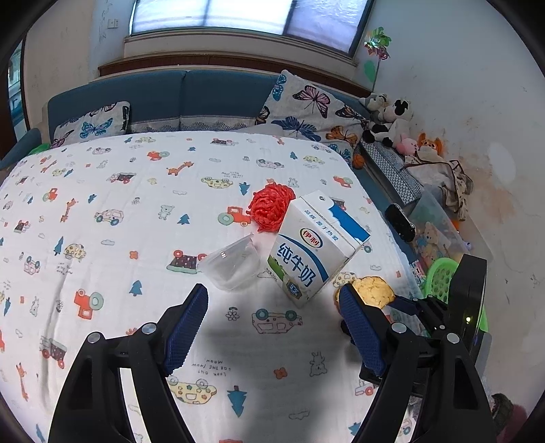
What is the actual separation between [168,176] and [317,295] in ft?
0.93

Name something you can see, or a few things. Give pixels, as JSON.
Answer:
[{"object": "clear plastic cup", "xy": [231, 266]}, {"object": "red foam fruit net", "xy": [270, 206]}, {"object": "clear storage box", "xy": [436, 225]}]

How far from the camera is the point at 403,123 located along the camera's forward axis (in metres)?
0.92

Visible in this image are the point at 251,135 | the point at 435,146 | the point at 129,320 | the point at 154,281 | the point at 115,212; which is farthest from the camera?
the point at 435,146

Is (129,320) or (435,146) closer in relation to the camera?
(129,320)

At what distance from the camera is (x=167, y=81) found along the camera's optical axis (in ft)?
2.59

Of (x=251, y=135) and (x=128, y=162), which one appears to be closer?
(x=128, y=162)

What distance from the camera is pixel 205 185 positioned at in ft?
1.01

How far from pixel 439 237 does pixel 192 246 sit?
2.760 ft

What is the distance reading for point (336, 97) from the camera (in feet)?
3.35

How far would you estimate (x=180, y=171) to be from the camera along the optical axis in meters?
0.32

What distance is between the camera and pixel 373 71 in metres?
1.05

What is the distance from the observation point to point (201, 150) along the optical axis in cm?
36.7

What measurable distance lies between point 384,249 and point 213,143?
0.38 meters

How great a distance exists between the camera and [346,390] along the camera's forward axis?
0.540 feet

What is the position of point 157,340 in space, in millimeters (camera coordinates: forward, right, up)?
(66, -45, -43)

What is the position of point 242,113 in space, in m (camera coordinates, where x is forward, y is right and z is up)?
(0.997, -0.161, 0.638)

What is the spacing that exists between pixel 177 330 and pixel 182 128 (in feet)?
3.96
